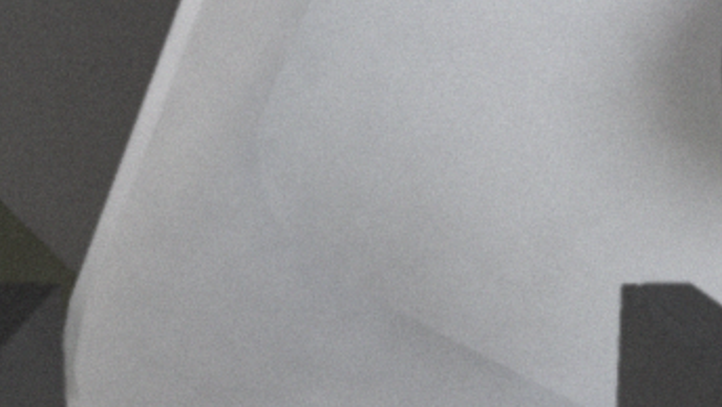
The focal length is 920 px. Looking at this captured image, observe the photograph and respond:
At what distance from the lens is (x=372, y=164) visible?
7.50 inches

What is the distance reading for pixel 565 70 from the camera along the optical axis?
17.4 cm

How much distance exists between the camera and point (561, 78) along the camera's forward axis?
17.5cm

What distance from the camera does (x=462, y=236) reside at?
0.635ft

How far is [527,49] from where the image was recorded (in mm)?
173

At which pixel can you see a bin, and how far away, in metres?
[553,89], 0.176 metres
